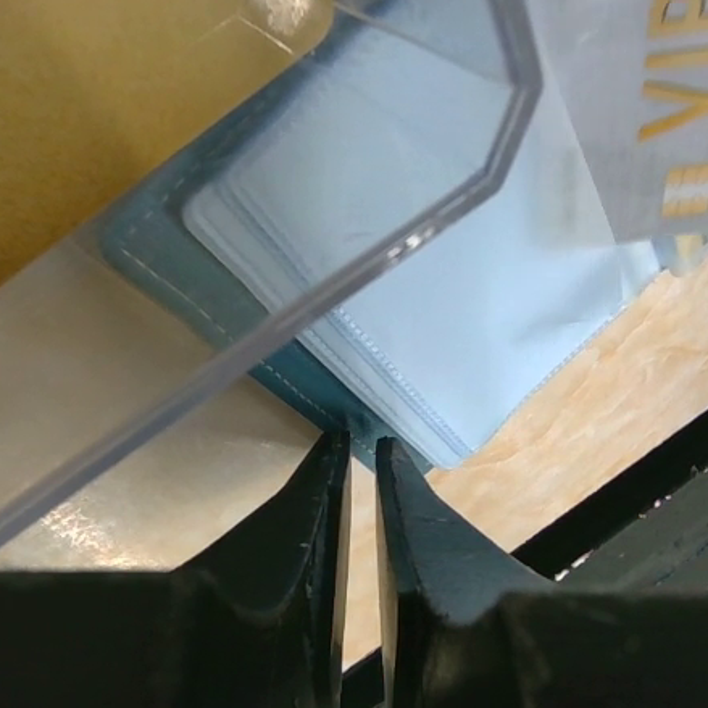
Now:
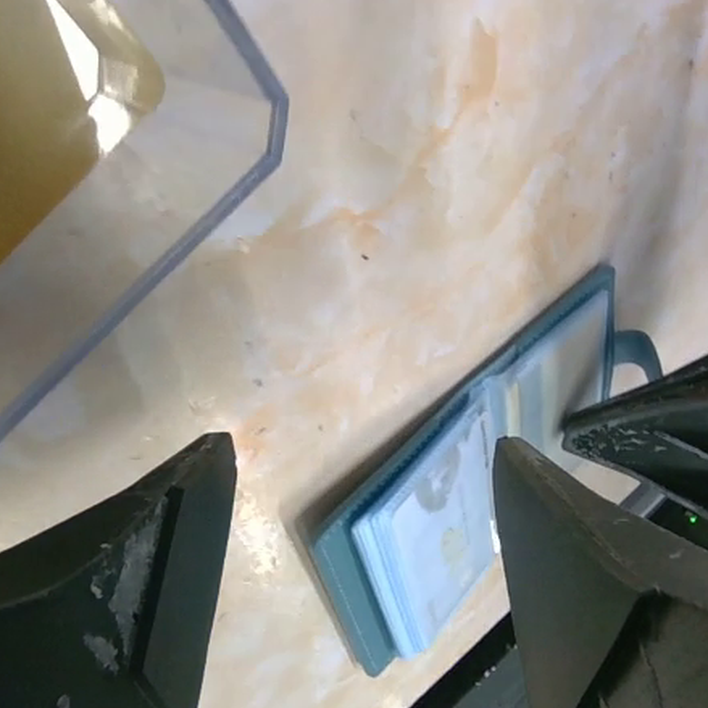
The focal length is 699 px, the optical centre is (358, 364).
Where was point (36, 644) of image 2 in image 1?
on the gripper
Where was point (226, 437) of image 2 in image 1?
moved
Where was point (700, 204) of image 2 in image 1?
out of view
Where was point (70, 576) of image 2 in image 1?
on the gripper
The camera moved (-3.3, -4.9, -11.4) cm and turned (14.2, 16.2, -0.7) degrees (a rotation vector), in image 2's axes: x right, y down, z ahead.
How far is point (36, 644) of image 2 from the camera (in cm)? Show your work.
Match in image 1: it moves with the camera, so can't triangulate
Depth ≈ 6.2 cm
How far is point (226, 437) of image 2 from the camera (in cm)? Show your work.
Match in image 1: it moved, so can't triangulate
Depth ≈ 14.3 cm
